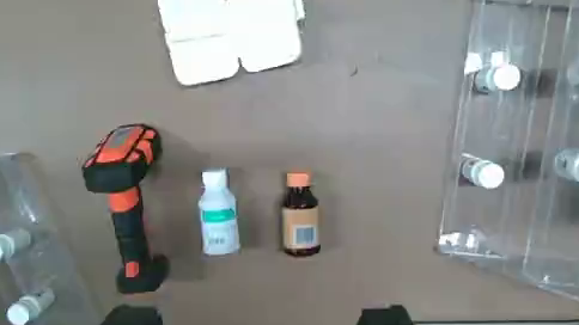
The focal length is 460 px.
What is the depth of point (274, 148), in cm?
56.7
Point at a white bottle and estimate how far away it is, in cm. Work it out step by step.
Position in the image: (217, 202)
Endpoints: (214, 169), (222, 254)
Size in pixels = √((222 − 214)² + (254 − 169)²) = 85 px
Physical size ≈ 10.0 cm
Depth = focal length × physical size ÷ size in pixels = 460 × 10.0 ÷ 85 = 54.1 cm
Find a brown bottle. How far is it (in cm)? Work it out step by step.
Position in the image: (299, 206)
Endpoints: (301, 172), (301, 256)
Size in pixels = 256 − 172 = 84 px
Physical size ≈ 9.8 cm
Depth = focal length × physical size ÷ size in pixels = 460 × 9.8 ÷ 84 = 53.7 cm
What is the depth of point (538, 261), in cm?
56.9
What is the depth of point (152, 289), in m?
0.530
